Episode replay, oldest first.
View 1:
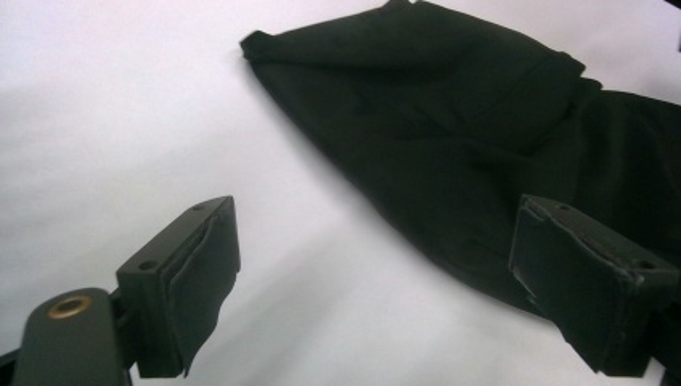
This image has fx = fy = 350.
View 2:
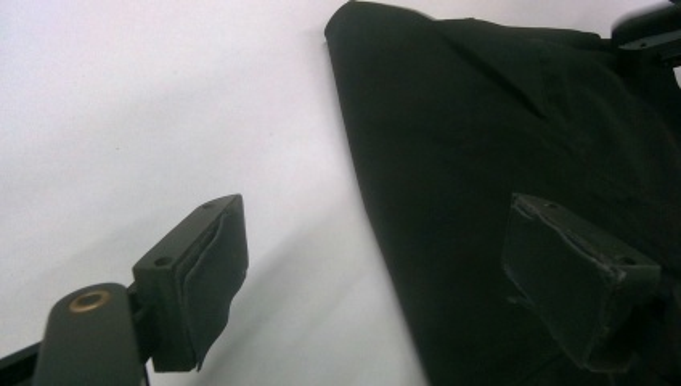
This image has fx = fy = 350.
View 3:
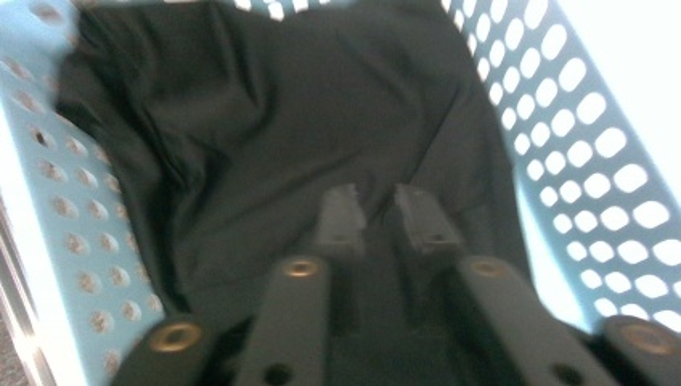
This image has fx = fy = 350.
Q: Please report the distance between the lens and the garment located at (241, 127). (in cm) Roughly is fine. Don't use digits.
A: Nineteen centimetres
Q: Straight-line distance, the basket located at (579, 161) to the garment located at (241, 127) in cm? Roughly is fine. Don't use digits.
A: Sixteen centimetres
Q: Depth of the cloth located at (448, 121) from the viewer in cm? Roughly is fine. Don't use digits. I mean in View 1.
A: Twenty centimetres
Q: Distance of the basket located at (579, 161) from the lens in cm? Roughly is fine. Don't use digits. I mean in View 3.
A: Fifteen centimetres
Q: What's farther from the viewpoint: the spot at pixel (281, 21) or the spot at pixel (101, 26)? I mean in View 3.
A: The spot at pixel (281, 21)
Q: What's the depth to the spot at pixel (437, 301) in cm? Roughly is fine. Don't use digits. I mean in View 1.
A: Fifteen centimetres
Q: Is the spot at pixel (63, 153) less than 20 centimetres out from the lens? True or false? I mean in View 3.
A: True
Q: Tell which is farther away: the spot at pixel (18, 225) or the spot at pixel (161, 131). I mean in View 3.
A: The spot at pixel (161, 131)
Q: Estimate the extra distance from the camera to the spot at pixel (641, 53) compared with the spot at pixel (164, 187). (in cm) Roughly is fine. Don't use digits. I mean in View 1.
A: Seventeen centimetres
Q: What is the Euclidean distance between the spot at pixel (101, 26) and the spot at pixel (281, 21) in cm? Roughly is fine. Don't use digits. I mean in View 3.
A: Nine centimetres
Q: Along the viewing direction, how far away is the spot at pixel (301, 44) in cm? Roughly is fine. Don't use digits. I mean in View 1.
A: Twenty-one centimetres
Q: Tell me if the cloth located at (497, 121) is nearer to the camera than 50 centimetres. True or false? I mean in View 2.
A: True
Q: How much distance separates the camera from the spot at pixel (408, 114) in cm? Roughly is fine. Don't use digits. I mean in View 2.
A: Nineteen centimetres
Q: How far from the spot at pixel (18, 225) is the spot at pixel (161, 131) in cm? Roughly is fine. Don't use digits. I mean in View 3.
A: Eight centimetres
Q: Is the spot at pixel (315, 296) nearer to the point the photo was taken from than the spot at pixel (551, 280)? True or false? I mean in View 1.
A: False
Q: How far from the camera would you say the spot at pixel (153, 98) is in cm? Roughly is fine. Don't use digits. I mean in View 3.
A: Eighteen centimetres
